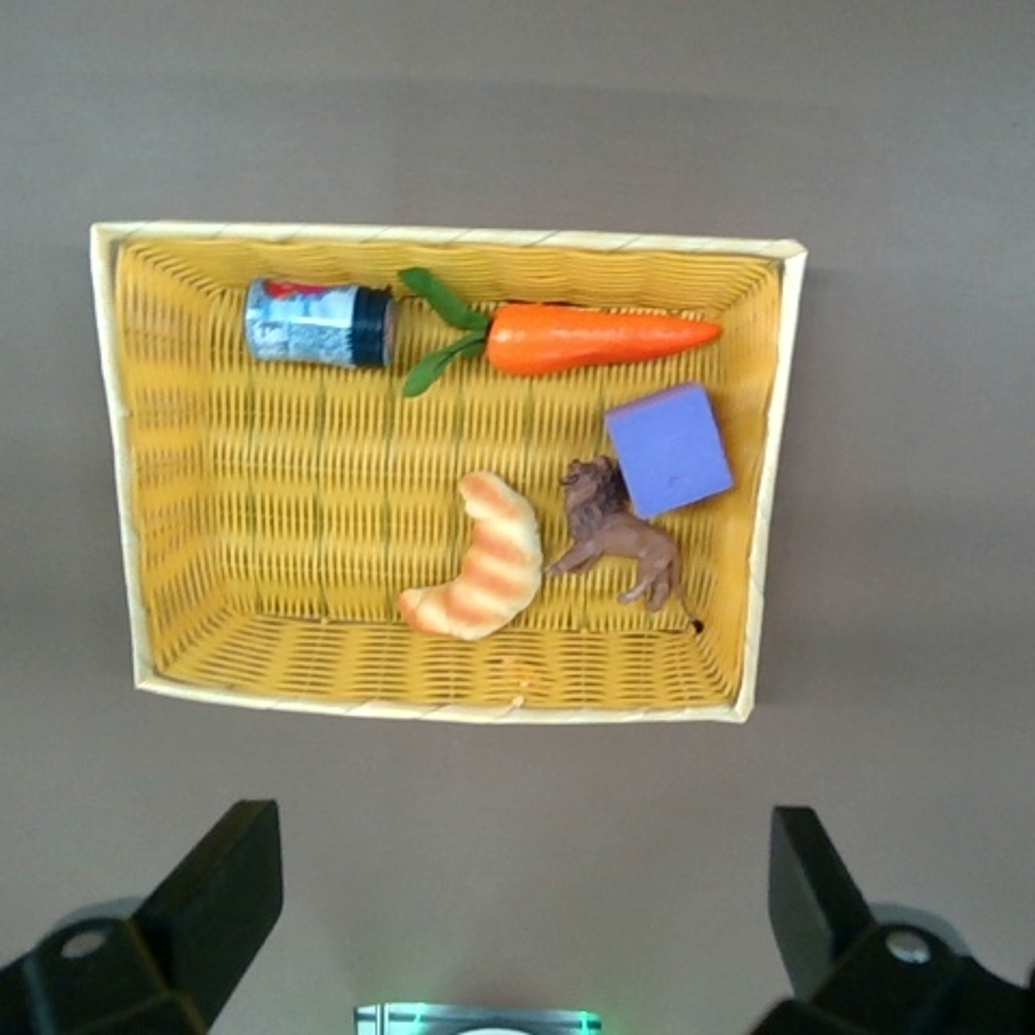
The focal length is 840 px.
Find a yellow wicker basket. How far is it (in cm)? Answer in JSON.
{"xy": [290, 497], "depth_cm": 54.4}
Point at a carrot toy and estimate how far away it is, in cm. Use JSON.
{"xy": [529, 335], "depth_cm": 49.0}
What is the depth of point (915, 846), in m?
0.617
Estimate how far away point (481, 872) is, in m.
0.617
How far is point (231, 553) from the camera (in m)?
0.553
